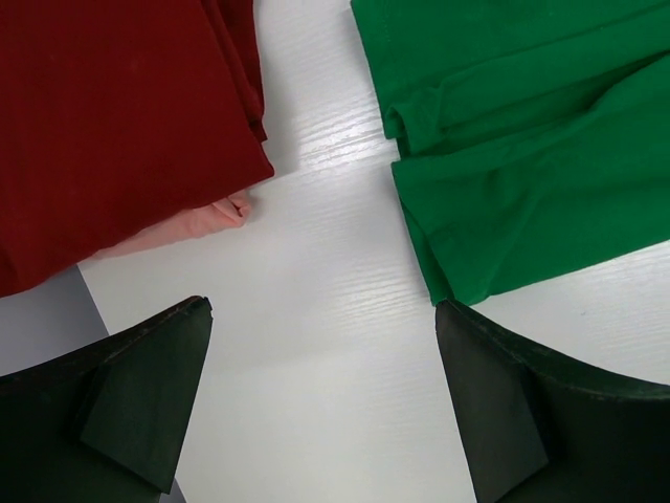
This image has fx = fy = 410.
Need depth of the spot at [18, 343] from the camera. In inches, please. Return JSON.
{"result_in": 11.9}
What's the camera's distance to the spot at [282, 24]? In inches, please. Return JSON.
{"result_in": 10.0}
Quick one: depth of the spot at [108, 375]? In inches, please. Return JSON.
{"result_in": 3.3}
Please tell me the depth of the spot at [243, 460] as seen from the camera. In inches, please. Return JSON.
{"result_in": 14.0}
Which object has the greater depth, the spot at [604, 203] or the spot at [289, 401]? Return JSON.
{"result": "spot at [289, 401]"}
